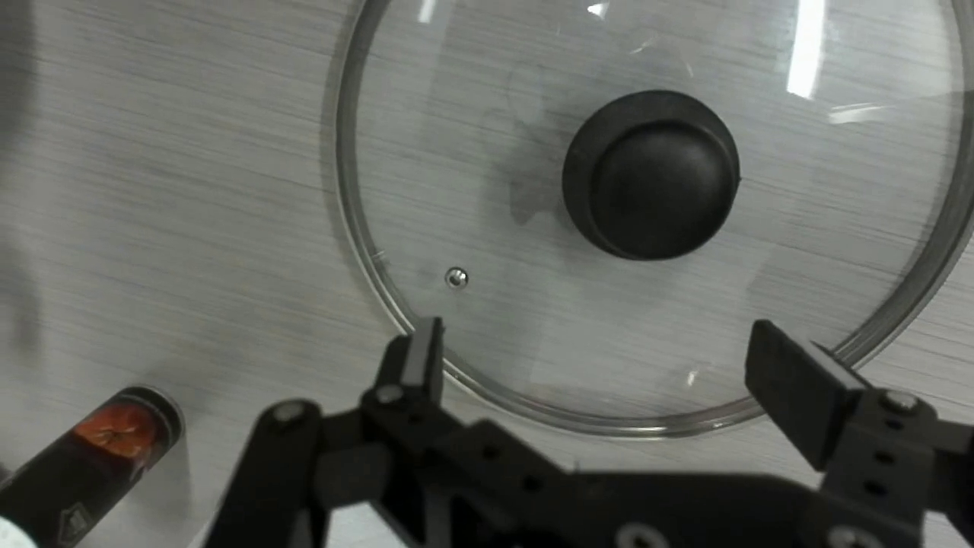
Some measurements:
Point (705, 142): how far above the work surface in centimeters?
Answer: 5.6 centimeters
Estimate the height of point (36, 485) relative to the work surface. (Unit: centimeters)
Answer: 7.6 centimeters
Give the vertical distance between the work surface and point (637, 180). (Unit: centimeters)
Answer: 5.6 centimeters
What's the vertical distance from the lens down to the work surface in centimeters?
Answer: 23.8 centimeters
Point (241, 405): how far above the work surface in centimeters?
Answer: 0.0 centimeters
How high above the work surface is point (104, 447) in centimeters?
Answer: 4.6 centimeters
